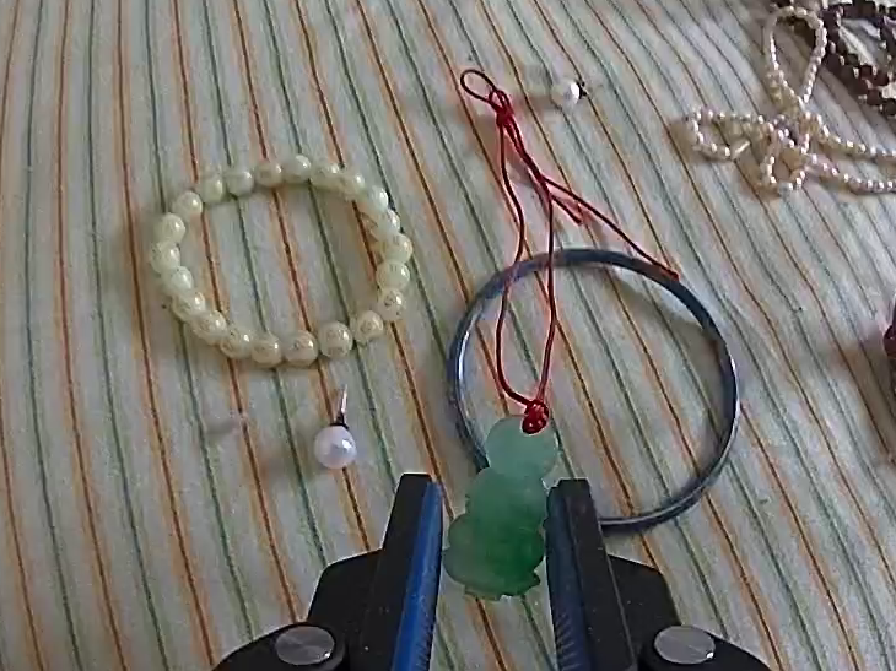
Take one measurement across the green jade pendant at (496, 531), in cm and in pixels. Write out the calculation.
Physical size ≈ 3.2 cm
Edge pixels: (486, 597), (516, 416)
Size in the image = √((516 - 486)² + (597 - 416)²) = 183 px
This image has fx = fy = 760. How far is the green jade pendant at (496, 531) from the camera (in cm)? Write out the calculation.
Distance = focal length × physical size / size in the image = 760 × 3.2 / 183 = 13.3 cm
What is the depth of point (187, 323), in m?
0.161
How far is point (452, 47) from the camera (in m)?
0.215
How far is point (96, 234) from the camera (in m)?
0.171
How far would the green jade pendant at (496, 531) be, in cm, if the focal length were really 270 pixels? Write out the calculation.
Distance = focal length × physical size / size in the image = 270 × 3.2 / 183 = 4.7 cm
